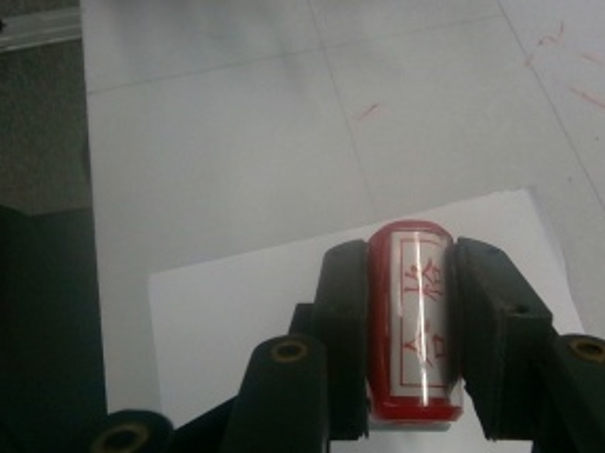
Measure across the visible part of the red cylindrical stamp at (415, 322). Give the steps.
Actual span ≈ 4.1 cm
Opposite edges: (415, 222), (415, 422)
Span in pixels = 422 - 222 = 200 px
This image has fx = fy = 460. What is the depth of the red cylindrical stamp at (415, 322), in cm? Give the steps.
Distance = focal length * actual span / span in pixels = 460 * 4.1 / 200 = 9.4 cm
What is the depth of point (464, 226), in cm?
18.1
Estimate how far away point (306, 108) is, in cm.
20.1
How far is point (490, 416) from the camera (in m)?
0.077
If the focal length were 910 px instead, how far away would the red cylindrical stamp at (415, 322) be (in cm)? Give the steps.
Distance = focal length * actual span / span in pixels = 910 * 4.1 / 200 = 18.7 cm
